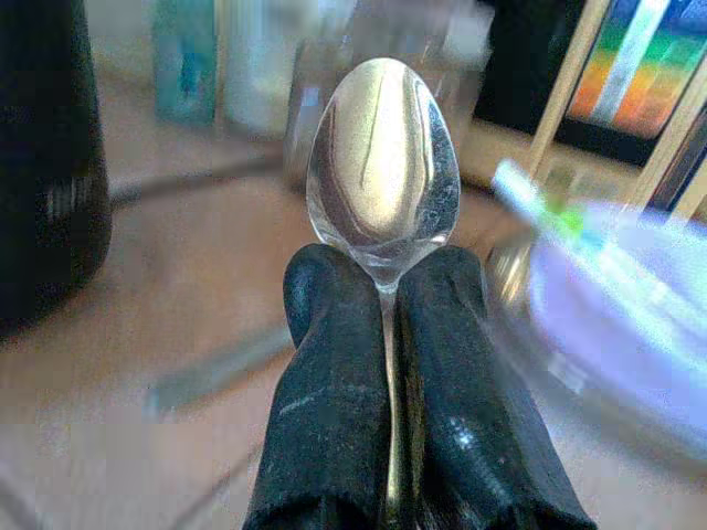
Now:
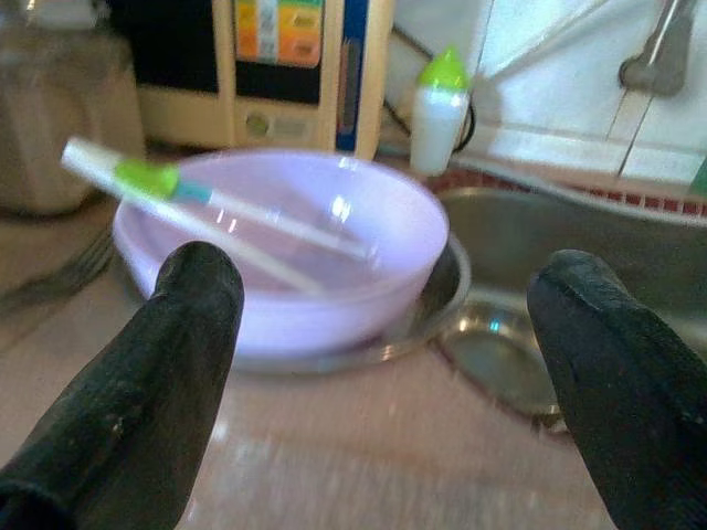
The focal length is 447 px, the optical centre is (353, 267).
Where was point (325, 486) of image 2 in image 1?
out of view
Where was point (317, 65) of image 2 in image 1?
[656, 137]
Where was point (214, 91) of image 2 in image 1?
[532, 137]
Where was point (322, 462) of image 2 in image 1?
out of view
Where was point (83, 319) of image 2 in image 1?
hidden
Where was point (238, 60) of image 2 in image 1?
[566, 115]
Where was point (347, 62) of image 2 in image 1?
[694, 136]
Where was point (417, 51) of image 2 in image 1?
out of view
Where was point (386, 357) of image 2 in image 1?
out of view
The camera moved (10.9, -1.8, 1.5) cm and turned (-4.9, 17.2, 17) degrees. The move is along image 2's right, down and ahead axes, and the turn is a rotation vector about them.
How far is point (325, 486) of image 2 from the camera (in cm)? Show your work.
Same point in image 1: out of view, so can't triangulate
Depth by eye: about 16.8 cm
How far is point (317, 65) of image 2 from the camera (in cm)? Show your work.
Same point in image 1: (656, 137)
Lens distortion: small
With the camera's turn undone = (656, 137) rotated by (4.9, -17.2, -17) degrees = (448, 57)
Shift in x = 448 - 317 = 131 px
Pixels from centre = 448 - 353 = 95 px
Depth = (focal length * move right - pixels from centre * move ahead) / shift = (447 * 10.9 - 95 * 1.5) / 131 = (4872.3 - 142.5) / 131 = 4729.8 / 131 = 36.1 cm
